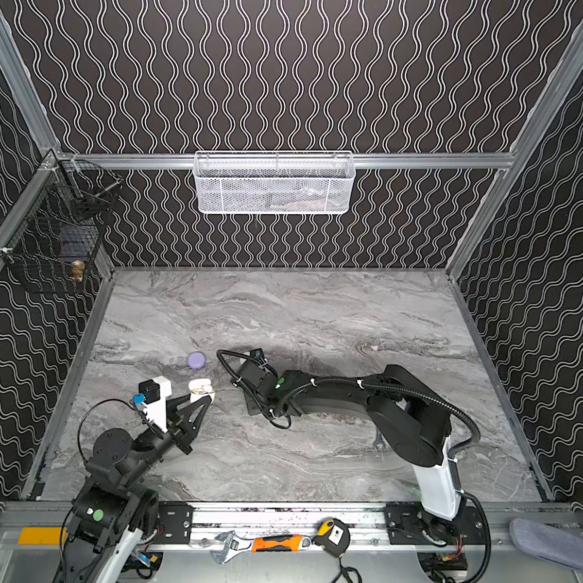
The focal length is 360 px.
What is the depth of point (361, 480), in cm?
82.2
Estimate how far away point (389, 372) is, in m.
0.55
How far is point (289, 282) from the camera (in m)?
1.19
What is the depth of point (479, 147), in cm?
94.2
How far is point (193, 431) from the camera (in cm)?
67.5
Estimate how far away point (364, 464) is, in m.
0.84
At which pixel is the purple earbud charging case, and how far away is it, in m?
(197, 360), 1.004 m
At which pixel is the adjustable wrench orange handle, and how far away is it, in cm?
(235, 545), 73.3 cm
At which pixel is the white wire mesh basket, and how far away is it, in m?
(232, 183), 1.038 m
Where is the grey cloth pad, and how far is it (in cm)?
(557, 546), 71.3 cm
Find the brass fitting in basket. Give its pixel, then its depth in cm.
(77, 265), 83.2 cm
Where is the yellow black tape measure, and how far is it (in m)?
(333, 535), 0.721 m
